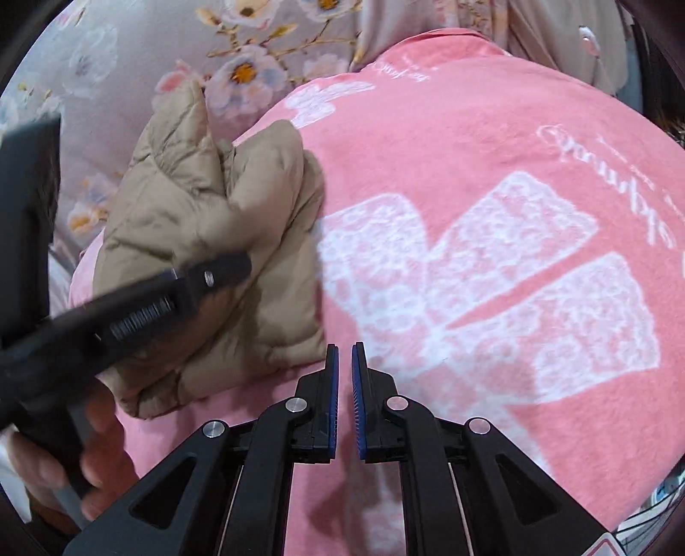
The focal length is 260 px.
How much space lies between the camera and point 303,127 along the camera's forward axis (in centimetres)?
43.2

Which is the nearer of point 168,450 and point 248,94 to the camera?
point 168,450

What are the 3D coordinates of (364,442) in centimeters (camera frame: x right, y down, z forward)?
(0.6, 4.3, 6.5)

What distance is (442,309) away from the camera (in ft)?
0.49

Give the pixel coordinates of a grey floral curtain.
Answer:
[240, 51]

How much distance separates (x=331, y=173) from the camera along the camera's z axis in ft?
0.94

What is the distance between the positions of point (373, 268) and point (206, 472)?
160 mm

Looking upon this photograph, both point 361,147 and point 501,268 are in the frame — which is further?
point 361,147

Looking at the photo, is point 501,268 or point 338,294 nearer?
point 501,268

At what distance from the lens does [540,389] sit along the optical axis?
9.9 cm

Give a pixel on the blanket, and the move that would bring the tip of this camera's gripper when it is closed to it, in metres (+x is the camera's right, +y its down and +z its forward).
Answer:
[492, 171], offset (0.127, -0.137, 0.059)

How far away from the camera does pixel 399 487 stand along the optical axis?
0.10 m

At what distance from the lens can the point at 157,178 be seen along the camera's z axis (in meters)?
0.17

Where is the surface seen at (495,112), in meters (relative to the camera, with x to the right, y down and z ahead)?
(0.190, -0.219, 0.238)

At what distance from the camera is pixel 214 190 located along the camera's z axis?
169 millimetres

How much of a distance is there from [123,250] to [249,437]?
17.6 centimetres

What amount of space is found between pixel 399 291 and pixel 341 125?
0.33m

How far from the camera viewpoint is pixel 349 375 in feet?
0.49

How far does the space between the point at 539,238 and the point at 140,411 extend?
33.7 centimetres
